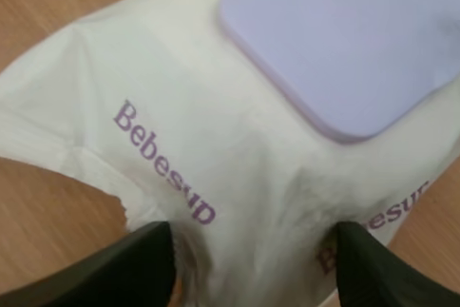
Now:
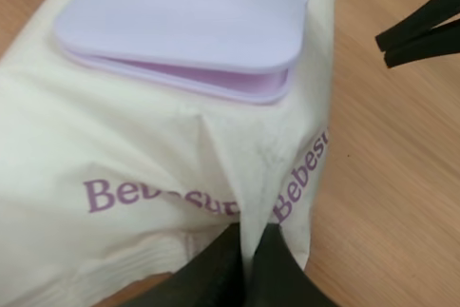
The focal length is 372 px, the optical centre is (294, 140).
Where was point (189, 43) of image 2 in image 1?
[394, 59]
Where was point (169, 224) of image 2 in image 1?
moved
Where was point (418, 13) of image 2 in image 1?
moved
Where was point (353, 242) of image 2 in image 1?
out of view
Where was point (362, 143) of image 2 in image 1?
out of view
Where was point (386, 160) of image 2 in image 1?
out of view
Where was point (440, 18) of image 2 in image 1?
out of view
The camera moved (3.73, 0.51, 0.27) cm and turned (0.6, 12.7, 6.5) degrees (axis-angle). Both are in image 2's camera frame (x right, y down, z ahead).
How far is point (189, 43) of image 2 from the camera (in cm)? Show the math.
Match in image 1: (394, 59)
Lens distortion: small
Without the rotation = (394, 59) rotated by (-0.6, -12.7, -6.5) degrees = (300, 60)
Shift in x = 300 − 189 = 111 px
Pixels from centre = 300 − 294 = 6 px
Depth = (focal length × move right − pixels from centre × move ahead) ÷ shift = (372 × 3.73 − 6 × 0.27) ÷ 111 = (1387.56 − 1.62) ÷ 111 = 1385.94 ÷ 111 = 12.5 cm
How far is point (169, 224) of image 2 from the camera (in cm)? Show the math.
Match in image 1: it moved, so can't triangulate
Estimated depth ≈ 13.9 cm
